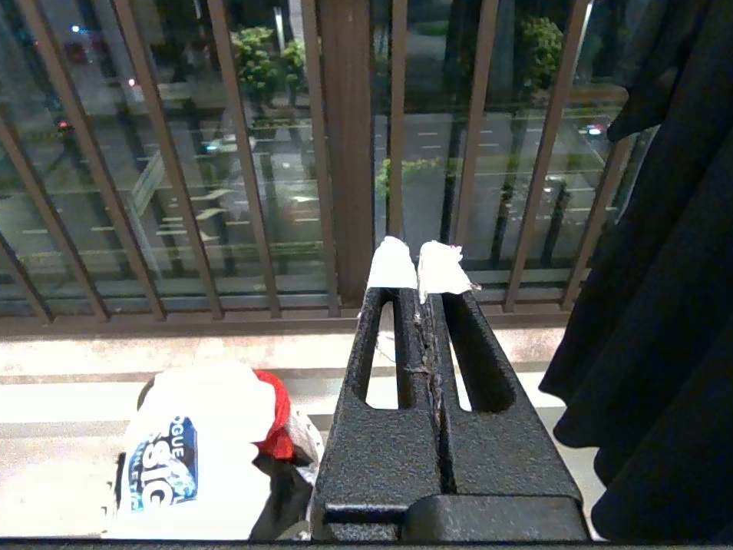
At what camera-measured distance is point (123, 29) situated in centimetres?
70.4

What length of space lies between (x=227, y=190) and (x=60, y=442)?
836mm

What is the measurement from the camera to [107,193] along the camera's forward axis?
90.1cm

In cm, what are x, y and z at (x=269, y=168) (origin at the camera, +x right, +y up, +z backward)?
(-16.9, 18.6, -87.7)

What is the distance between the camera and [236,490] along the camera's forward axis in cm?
76.3

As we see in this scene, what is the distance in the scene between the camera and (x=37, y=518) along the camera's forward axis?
1127 mm

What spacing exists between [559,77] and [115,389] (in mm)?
1132

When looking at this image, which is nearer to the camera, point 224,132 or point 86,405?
point 224,132

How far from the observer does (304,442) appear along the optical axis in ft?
3.064

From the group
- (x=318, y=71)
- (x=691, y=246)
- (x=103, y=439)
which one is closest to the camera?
(x=691, y=246)

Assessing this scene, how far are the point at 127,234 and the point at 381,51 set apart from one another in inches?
23.21

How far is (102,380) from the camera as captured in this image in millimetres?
1088

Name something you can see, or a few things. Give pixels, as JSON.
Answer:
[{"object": "red cloth", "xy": [278, 443]}]

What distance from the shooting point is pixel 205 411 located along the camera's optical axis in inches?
31.95

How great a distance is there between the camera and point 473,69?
74.4 cm

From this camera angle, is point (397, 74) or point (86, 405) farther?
point (86, 405)

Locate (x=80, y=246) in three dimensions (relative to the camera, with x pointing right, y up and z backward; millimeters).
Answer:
(-567, 58, -1000)

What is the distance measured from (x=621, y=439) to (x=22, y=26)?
92.6 cm
